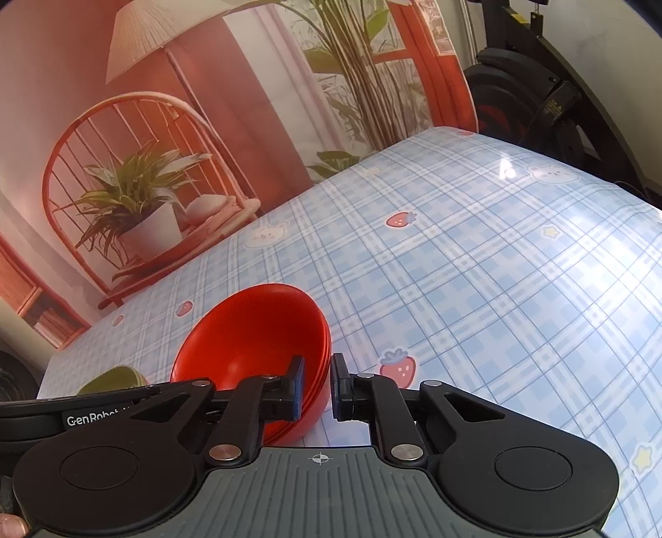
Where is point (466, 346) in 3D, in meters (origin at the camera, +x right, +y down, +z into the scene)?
(0.096, 0.036, 0.180)

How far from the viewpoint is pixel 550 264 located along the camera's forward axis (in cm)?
18.5

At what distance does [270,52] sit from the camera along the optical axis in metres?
0.405

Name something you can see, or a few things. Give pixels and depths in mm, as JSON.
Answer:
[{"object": "tablecloth", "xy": [497, 290], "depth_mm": 195}, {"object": "red bowls", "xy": [257, 331], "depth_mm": 204}, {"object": "green plate", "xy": [120, 377], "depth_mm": 254}]

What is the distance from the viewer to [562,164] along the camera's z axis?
25.4 cm

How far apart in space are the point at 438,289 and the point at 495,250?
2.38 inches

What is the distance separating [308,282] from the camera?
289 mm

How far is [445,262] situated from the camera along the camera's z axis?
23.2 cm

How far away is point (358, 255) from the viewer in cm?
28.4

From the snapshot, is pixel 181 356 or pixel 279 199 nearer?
pixel 181 356

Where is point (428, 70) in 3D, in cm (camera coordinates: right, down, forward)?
(21.2, -42.0, 45.5)

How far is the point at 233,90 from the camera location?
434 millimetres

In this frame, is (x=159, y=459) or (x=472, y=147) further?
(x=472, y=147)

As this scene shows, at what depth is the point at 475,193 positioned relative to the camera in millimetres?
270

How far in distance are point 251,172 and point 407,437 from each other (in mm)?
568

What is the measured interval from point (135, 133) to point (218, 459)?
56.8 centimetres

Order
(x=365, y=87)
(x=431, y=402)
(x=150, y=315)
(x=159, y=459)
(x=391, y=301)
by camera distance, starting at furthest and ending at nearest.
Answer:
(x=365, y=87) → (x=150, y=315) → (x=391, y=301) → (x=431, y=402) → (x=159, y=459)

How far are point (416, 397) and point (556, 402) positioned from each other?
0.390 feet
